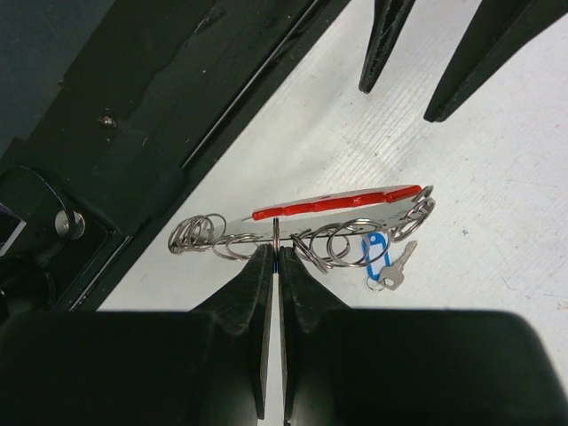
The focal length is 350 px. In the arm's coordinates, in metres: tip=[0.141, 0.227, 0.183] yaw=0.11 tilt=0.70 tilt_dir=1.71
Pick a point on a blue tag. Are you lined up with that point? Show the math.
Blue tag: pixel (377, 239)
Spot straight below the gripper: (282, 198)
Offset right in the picture: about 0.089 m
Offset up in the picture: about -0.037 m
Picture right, in the arm's axes = (cos(yaw), sin(yaw)) = (cos(0.11), sin(0.11)) = (0.994, 0.110)
Picture up, in the arm's axes = (-sin(yaw), cos(yaw)) = (-0.110, 0.994)
Move = offset right * picture right + offset up * picture up = 0.089 * (0.994, 0.110) + (-0.037) * (-0.110, 0.994) = (0.093, -0.027) m
New position = tip + move = (0.141, 0.227) + (0.093, -0.027) = (0.234, 0.200) m
Length of the move = sqrt(0.093^2 + (-0.027)^2) = 0.097 m
Lined up (within 0.02 m)? 0.097 >= 0.02, so no
